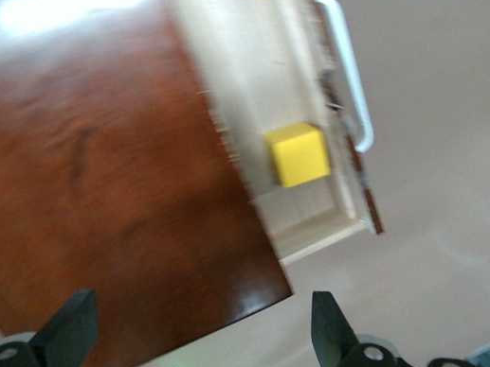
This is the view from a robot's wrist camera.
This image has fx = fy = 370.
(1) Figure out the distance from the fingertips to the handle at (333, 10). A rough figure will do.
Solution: 0.44 m.
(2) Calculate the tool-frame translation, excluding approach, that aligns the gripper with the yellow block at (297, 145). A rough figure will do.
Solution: 0.08 m right, 0.06 m up.
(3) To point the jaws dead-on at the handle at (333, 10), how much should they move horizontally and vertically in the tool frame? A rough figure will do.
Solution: 0.15 m right, 0.23 m up.
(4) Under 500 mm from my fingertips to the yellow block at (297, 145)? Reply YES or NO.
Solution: YES.
